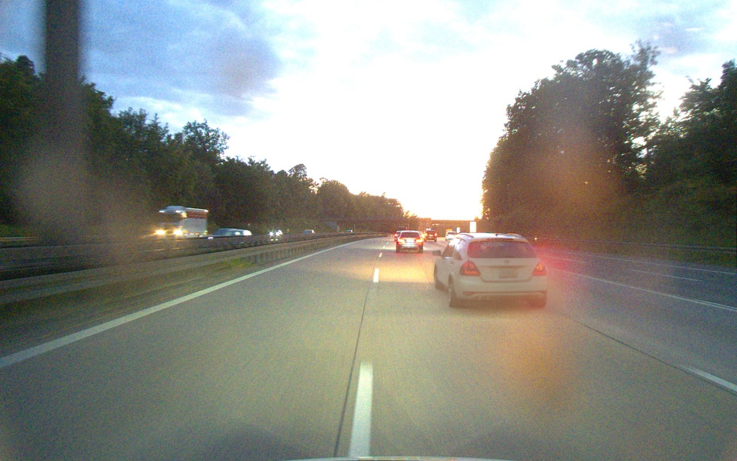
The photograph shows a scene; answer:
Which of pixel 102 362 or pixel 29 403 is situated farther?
pixel 102 362

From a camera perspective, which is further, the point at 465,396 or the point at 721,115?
the point at 721,115

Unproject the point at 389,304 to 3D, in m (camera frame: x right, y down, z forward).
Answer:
(0.31, 1.51, 12.58)

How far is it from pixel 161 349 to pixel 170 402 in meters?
2.55

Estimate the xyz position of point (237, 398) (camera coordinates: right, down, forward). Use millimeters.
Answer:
(-1226, 1462, 5540)

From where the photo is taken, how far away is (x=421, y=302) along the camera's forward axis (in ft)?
42.3

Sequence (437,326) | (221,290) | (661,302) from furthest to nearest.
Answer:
(221,290) > (661,302) > (437,326)

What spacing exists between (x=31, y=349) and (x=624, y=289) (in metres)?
13.8

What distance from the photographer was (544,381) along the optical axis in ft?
20.5

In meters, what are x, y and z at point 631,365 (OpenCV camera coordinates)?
(2.94, 1.51, 7.09)

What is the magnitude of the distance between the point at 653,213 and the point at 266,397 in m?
54.1

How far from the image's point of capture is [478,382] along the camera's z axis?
6.19 m

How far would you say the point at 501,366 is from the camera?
22.8ft

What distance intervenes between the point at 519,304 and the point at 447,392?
454 centimetres

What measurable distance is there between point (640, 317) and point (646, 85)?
254 feet

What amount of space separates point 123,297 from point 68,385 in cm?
726

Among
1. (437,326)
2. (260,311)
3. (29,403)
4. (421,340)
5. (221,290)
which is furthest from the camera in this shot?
(221,290)

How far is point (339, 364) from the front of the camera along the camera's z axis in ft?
23.0

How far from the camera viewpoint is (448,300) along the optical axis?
13420mm

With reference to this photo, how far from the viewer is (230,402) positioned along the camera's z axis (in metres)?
5.44

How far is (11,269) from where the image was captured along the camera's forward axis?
960cm

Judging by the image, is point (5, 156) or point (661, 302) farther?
point (5, 156)

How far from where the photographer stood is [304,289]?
1547 centimetres
